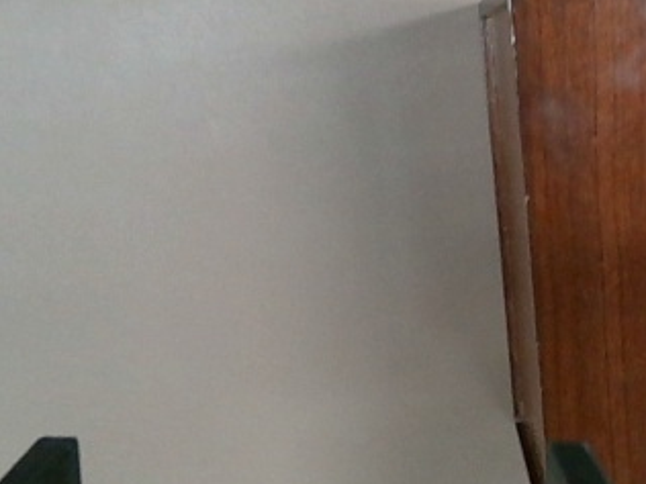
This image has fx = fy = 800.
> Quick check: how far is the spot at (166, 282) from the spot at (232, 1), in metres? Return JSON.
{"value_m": 0.238}
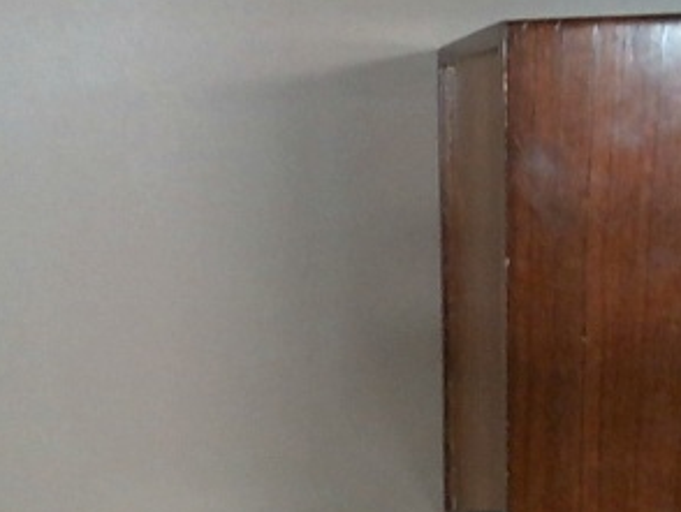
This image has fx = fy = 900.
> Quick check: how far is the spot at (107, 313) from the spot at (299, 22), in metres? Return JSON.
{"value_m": 0.252}
